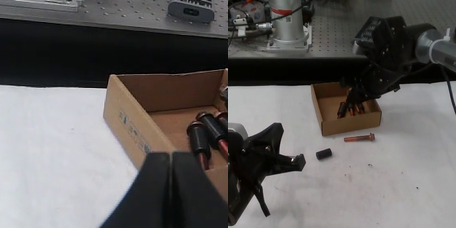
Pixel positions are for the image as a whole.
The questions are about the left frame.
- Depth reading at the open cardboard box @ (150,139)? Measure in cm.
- about 31.3 centimetres
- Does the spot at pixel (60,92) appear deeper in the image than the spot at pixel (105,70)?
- nope
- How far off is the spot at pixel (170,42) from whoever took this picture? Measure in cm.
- about 50.4 centimetres
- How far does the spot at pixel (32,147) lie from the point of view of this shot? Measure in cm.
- about 34.9 centimetres
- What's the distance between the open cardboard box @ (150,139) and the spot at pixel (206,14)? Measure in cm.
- about 30.0 centimetres
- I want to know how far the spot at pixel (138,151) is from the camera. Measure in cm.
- about 33.3 centimetres
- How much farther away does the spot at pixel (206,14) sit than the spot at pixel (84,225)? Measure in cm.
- about 26.0 centimetres
